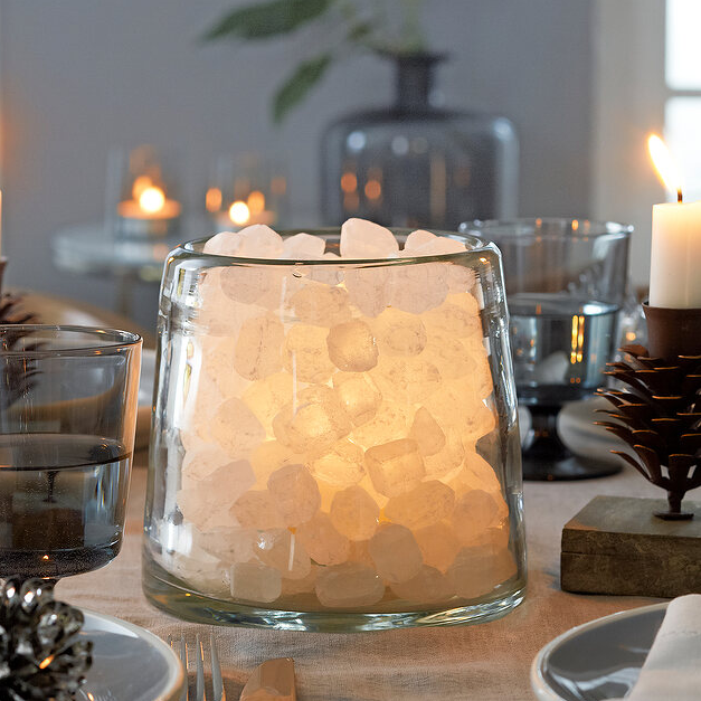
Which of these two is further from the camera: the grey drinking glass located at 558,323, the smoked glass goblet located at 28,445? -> the grey drinking glass
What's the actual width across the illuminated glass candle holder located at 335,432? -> 17.2 cm
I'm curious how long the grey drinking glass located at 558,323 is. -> 15.4 cm
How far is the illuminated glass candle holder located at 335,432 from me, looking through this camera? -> 85.7 cm
